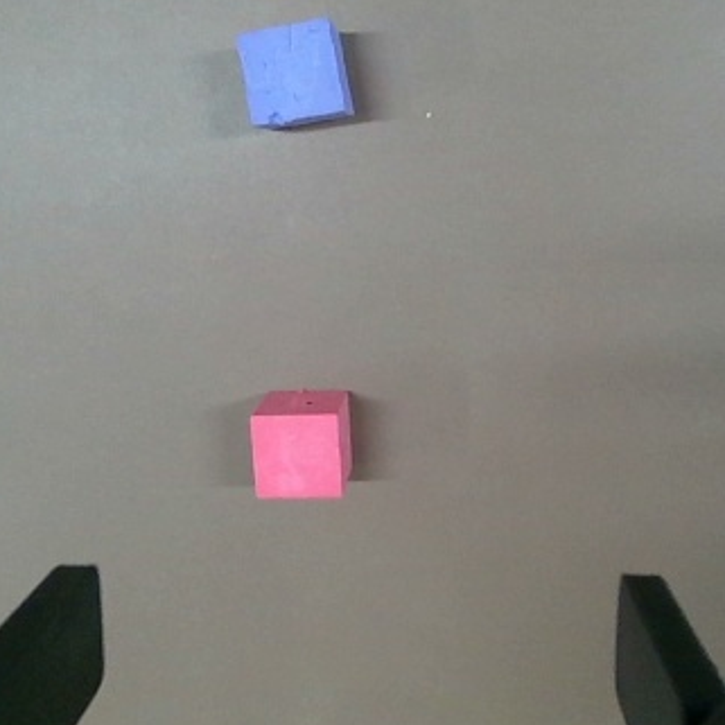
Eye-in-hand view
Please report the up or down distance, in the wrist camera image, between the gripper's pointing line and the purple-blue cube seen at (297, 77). In the gripper's frame, the purple-blue cube seen at (297, 77) sits relative to its pointing line, up or down, at 0.163 meters up.
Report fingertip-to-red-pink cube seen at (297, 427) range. The Euclidean distance from the gripper fingertips to the red-pink cube seen at (297, 427) is 0.435 meters.
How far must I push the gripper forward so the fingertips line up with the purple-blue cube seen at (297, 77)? Counting only the direction the gripper points, the purple-blue cube seen at (297, 77) is ahead of the jaw tips by 0.408 meters.
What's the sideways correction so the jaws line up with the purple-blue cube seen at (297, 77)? Measured left/right from the fingertips, the purple-blue cube seen at (297, 77) sits 0.066 meters to the left.
